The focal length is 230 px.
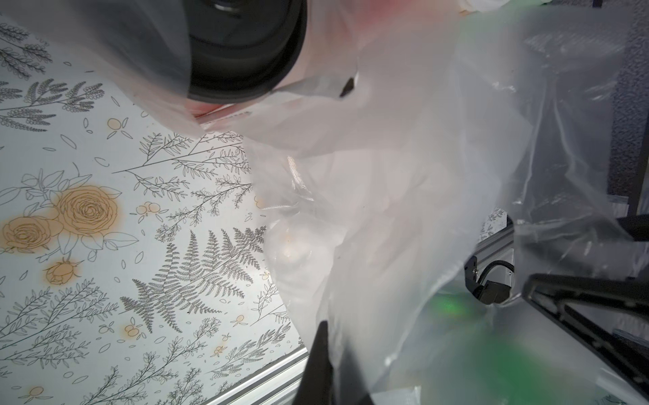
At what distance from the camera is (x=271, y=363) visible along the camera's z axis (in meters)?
0.326

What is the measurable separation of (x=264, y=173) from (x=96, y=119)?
0.492 feet

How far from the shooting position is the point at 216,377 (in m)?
0.290

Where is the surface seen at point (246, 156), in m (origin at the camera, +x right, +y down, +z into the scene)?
(-0.094, -0.049, 0.264)

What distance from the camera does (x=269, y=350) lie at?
0.319 metres

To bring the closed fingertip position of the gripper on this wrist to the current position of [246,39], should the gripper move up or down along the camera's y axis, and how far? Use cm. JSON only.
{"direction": "up", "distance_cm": 10.7}

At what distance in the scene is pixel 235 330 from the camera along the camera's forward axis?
29.2 centimetres

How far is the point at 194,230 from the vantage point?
0.251 m

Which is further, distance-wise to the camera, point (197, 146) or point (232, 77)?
point (197, 146)

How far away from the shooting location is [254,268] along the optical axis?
0.290m

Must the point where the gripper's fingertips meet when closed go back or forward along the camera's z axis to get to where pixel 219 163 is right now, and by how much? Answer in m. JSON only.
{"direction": "forward", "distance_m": 0.157}

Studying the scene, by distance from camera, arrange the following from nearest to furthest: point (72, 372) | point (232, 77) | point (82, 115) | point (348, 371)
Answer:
point (348, 371) → point (232, 77) → point (82, 115) → point (72, 372)

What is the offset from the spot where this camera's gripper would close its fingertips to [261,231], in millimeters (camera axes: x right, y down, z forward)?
(-83, -15, 192)

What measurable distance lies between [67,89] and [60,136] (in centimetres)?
3.7

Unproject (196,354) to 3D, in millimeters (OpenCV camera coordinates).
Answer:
(-158, 172, 273)

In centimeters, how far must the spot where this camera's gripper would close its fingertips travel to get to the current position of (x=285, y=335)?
27.4

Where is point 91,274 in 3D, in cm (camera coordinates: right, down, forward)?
(-22.4, 6.4, 21.5)

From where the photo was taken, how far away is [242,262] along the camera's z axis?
0.282 m

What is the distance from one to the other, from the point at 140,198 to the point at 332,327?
0.235 m

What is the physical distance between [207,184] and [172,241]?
67mm

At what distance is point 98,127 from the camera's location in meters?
0.202

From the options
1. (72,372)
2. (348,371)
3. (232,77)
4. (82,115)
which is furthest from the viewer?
(72,372)

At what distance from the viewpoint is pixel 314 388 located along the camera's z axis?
0.061 m

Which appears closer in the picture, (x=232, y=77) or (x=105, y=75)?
(x=232, y=77)

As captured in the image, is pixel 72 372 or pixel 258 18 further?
pixel 72 372

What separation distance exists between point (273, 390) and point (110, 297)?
0.805 feet
